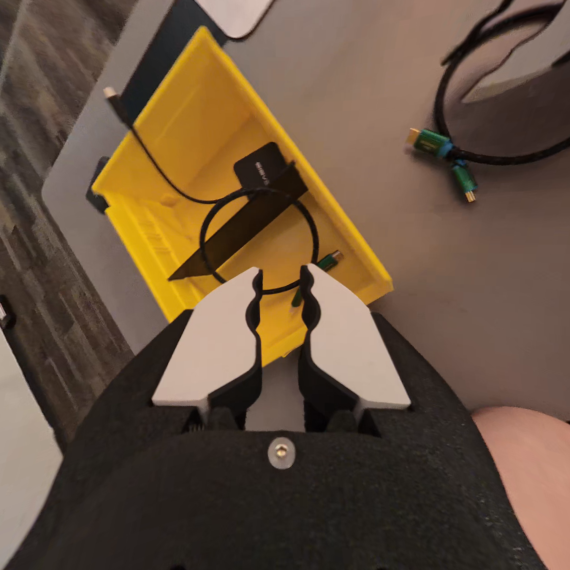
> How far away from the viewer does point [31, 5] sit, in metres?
1.6
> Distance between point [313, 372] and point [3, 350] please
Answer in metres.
3.0
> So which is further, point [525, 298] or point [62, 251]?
point [62, 251]
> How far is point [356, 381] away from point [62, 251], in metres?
2.3
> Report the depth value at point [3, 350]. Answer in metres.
1.9
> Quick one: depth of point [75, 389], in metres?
1.8
